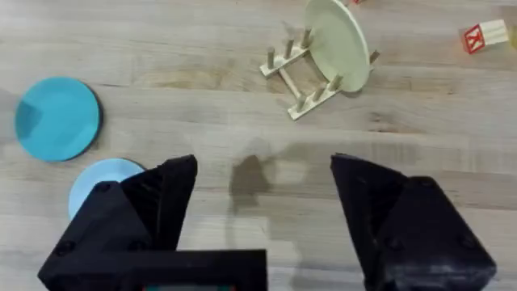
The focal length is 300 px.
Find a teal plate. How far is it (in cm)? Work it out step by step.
Position in the image: (58, 111)
Endpoints: (26, 150), (88, 88)
Apparent span = sqrt((88 - 26)**2 + (150 - 88)**2) = 88 px
Real span ~ 11.5 cm
Distance = focal length * real span / apparent span = 300 * 11.5 / 88 = 39.2 cm
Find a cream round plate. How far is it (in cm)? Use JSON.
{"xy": [338, 48], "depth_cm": 33.1}
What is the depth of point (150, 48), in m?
0.409
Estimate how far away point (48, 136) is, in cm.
39.8
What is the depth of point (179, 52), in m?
0.407
